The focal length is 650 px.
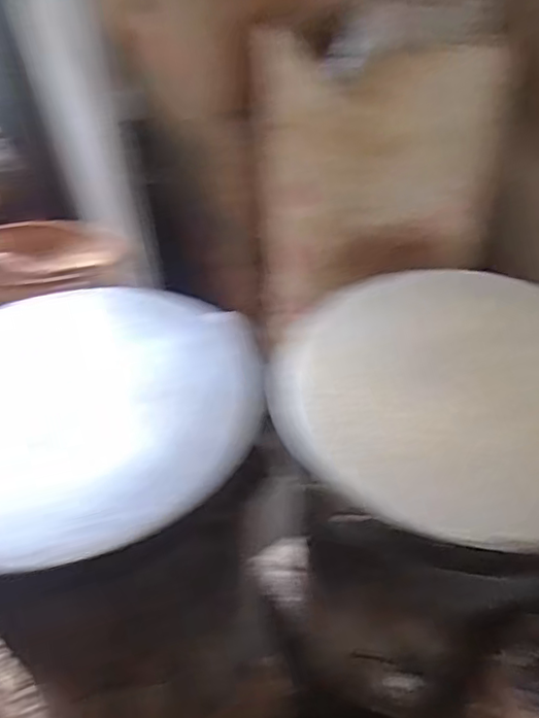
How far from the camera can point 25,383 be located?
706 mm

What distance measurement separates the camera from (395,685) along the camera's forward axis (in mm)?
776

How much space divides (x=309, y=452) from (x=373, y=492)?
0.236 feet

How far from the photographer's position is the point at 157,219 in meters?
1.281

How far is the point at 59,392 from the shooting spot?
70.8 cm

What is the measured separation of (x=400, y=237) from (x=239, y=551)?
56.6 cm

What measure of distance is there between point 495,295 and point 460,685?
0.446 metres

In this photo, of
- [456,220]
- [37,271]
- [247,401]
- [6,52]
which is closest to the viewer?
[247,401]

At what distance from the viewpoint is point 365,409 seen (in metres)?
0.656

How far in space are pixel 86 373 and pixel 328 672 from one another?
0.606 meters

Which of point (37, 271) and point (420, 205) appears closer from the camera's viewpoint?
point (420, 205)

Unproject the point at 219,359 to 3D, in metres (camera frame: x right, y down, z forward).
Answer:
(-0.055, 0.002, 0.714)

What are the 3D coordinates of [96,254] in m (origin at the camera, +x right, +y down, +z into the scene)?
(-0.416, -0.245, 1.585)

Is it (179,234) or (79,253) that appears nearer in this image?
(179,234)

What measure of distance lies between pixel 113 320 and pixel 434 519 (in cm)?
42.7

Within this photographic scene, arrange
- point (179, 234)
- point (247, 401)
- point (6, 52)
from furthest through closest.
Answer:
point (6, 52) → point (179, 234) → point (247, 401)

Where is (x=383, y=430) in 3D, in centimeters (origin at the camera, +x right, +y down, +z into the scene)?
(11.5, 7.4, 64.7)

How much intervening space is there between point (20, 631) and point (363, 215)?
2.433 feet

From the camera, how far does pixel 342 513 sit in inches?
22.56

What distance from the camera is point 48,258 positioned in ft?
4.911

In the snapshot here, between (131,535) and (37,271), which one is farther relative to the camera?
(37,271)

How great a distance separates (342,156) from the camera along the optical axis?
0.920 metres

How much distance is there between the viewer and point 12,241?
1.441m
